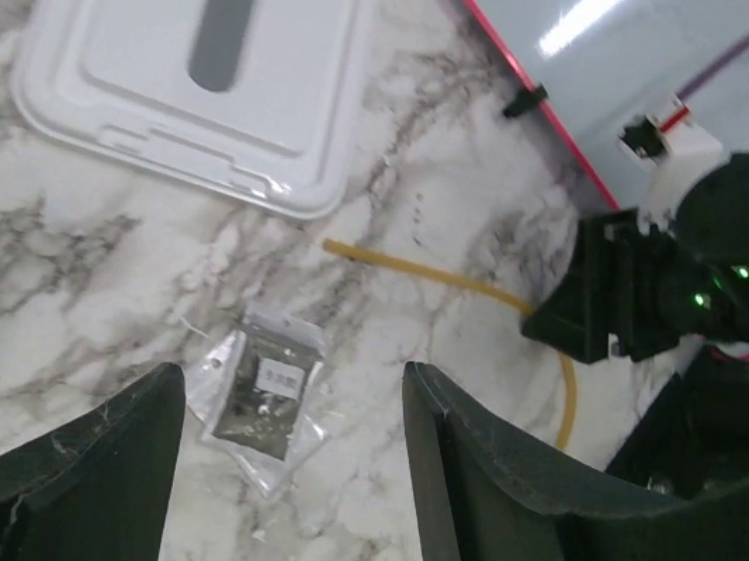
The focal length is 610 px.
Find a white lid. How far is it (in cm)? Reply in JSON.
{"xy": [190, 68], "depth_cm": 39.0}
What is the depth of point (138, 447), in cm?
10.8
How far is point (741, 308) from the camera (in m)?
0.312
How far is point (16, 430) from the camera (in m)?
0.335
